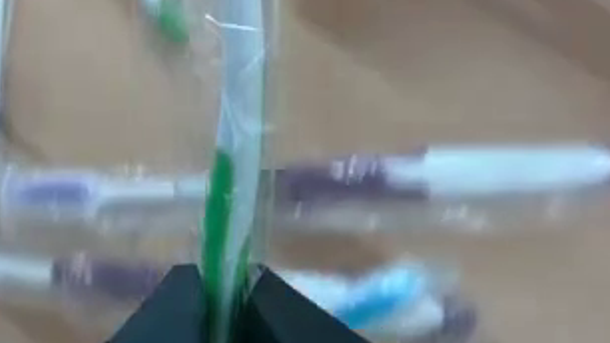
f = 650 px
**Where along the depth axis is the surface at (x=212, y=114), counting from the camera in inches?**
8.0 inches

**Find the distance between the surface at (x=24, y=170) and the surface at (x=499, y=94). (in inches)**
5.7 inches

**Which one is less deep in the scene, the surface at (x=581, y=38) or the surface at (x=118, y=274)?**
the surface at (x=118, y=274)

